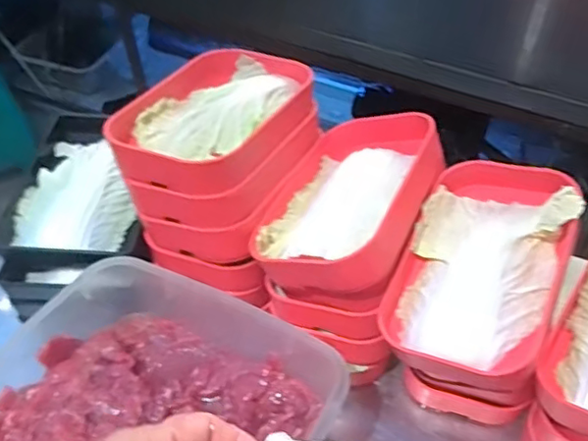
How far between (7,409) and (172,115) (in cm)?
28.1

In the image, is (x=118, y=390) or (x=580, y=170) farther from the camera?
(x=580, y=170)

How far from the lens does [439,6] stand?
6.816 feet

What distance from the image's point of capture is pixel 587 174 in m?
1.23

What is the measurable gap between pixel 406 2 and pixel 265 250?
1829 millimetres

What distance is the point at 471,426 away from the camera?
1.734 ft

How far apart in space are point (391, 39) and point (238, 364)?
1932 millimetres

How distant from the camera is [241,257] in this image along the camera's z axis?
0.51 m

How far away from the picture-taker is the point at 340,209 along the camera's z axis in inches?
19.04

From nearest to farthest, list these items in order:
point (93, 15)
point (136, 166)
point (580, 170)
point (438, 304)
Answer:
point (438, 304) → point (136, 166) → point (580, 170) → point (93, 15)

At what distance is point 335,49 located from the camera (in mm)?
1736

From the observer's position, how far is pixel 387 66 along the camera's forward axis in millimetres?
1673

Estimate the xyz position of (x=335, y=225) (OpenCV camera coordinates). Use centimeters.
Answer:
(3.4, 0.5, 47.5)

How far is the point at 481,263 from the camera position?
44.9cm

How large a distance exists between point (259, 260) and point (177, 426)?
217 millimetres

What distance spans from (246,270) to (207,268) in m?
0.04

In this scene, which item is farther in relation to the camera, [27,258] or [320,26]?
[320,26]

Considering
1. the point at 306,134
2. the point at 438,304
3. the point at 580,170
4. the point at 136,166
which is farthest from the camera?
the point at 580,170

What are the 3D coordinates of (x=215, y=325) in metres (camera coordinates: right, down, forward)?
(-0.069, 0.094, 0.523)

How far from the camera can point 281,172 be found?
0.53 meters

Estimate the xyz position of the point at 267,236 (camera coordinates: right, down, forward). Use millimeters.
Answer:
(-22, 14, 503)

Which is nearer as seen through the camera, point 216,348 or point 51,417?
point 51,417

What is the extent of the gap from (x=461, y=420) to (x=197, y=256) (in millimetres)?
289
